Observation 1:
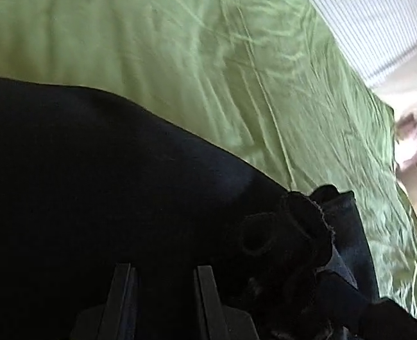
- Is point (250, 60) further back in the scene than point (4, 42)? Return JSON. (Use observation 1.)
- {"value": true}
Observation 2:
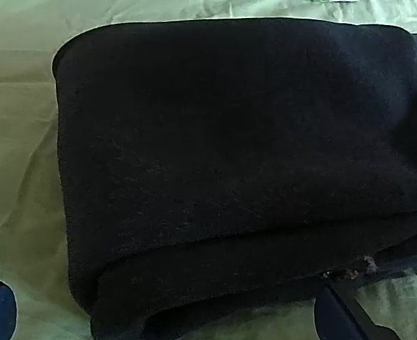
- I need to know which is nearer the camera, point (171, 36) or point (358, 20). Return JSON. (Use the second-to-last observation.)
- {"value": "point (171, 36)"}
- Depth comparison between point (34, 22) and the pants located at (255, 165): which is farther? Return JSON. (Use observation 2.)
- {"value": "point (34, 22)"}
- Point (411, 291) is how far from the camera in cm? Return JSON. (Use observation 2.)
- {"value_cm": 17.7}
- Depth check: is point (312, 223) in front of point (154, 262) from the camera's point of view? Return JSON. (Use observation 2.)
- {"value": false}
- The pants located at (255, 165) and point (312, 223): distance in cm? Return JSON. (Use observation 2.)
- {"value_cm": 2.7}
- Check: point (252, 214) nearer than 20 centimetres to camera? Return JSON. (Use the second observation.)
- {"value": true}
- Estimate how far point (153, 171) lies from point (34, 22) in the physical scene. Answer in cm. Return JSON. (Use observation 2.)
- {"value_cm": 29.0}
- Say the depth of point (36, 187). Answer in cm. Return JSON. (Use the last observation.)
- {"value_cm": 19.5}
